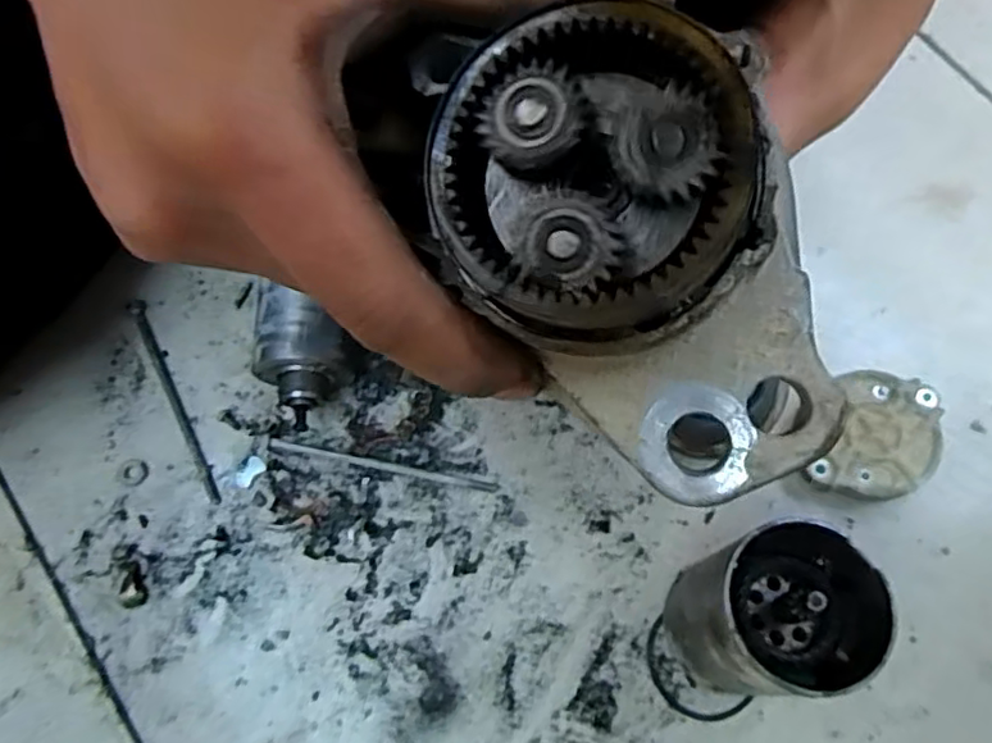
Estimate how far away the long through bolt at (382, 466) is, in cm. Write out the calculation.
Edge pixels: (267, 444), (498, 488)
Actual span ≈ 12.4 cm
Span in pixels = √((498 - 267)² + (488 - 444)²) = 235 px
Focal length ≈ 750 px
Depth = focal length · actual span / span in pixels = 750 · 12.4 / 235 = 39.6 cm
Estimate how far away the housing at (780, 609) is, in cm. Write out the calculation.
Edge pixels: (662, 612), (894, 612)
Actual span ≈ 10.1 cm
Span in pixels = 894 - 662 = 232 px
Depth = focal length · actual span / span in pixels = 750 · 10.1 / 232 = 32.7 cm
